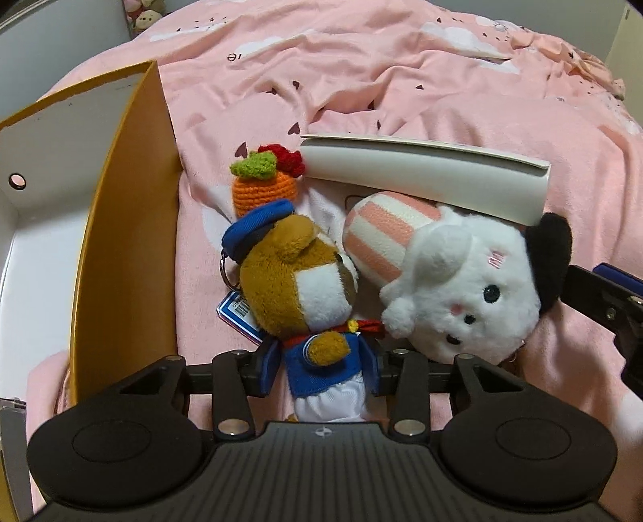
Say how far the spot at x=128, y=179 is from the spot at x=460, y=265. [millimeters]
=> 157
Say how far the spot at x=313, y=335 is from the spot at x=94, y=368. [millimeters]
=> 89
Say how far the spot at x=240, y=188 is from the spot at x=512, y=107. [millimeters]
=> 216
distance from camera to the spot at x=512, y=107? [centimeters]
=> 17.6
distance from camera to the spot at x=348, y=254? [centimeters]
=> 16.1
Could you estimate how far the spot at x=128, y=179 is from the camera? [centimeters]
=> 11.7
